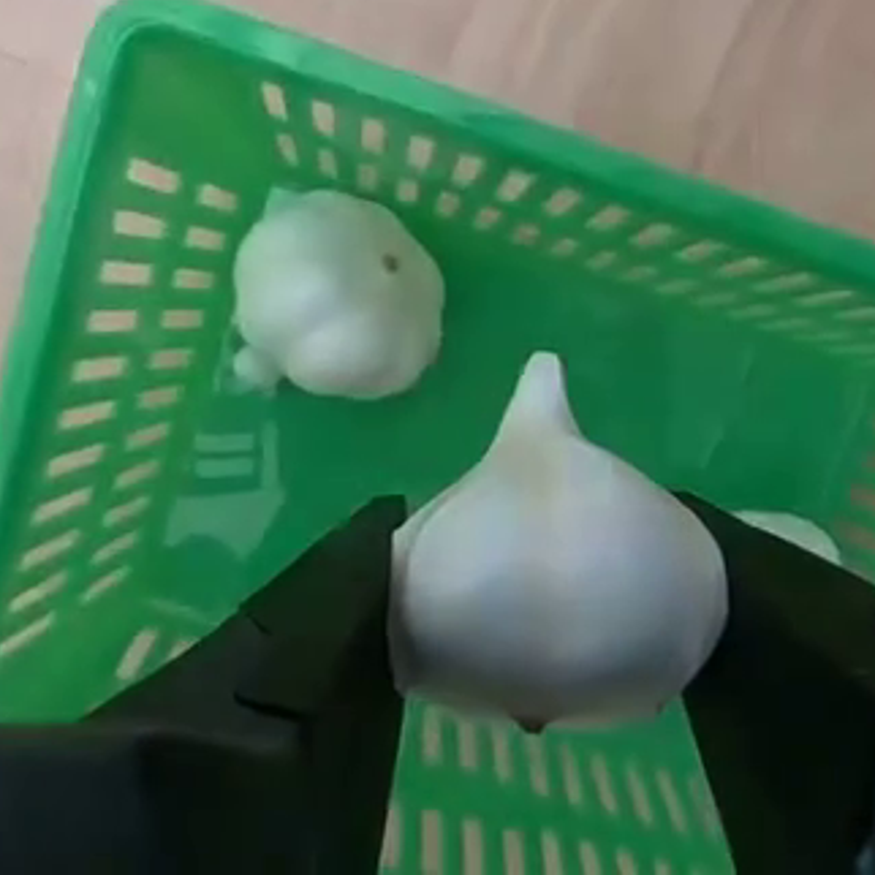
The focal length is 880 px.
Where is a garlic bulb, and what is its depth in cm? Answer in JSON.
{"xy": [561, 574], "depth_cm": 7.6}
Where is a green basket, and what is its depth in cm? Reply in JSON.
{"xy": [822, 384], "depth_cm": 17.0}
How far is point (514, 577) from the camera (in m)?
0.076
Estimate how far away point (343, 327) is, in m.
0.138
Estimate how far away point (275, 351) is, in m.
0.141
